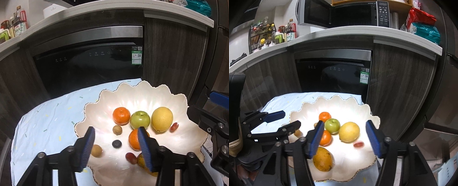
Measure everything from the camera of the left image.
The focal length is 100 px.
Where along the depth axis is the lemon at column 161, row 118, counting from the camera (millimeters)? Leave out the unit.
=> 206
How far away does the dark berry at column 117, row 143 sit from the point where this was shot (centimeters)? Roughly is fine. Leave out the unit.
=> 21
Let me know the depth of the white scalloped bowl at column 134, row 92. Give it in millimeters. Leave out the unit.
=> 298
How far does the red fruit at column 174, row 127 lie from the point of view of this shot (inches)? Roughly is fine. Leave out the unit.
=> 8
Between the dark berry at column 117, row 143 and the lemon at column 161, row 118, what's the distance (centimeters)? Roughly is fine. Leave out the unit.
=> 11
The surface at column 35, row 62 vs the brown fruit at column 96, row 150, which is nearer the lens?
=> brown fruit at column 96, row 150
